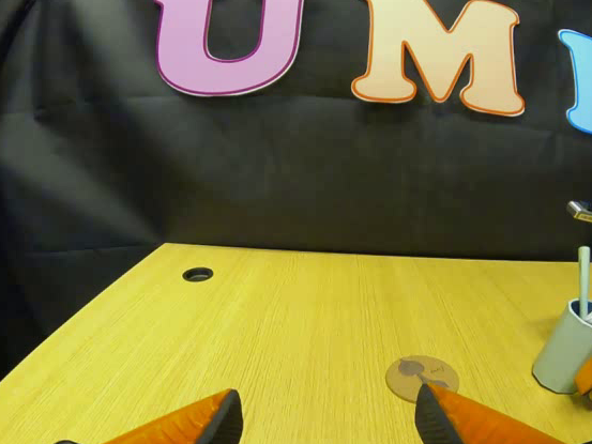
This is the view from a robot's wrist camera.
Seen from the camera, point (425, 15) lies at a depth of 48cm.
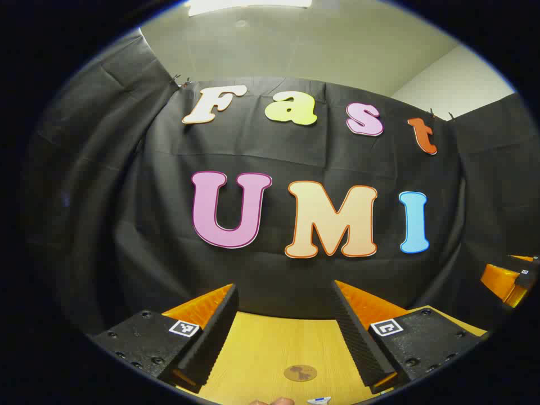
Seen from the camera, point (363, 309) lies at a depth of 9cm.
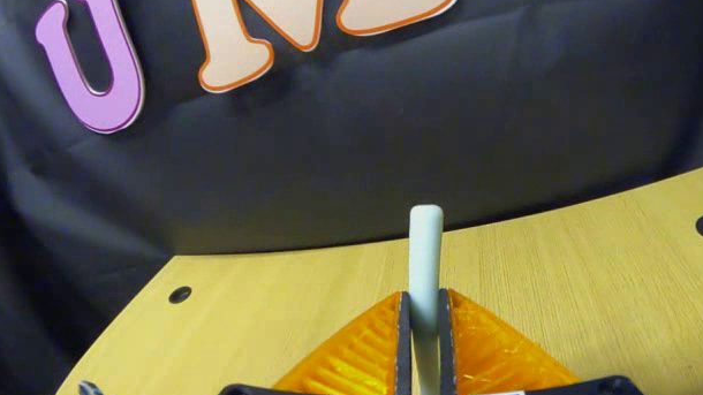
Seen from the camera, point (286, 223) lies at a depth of 62cm.
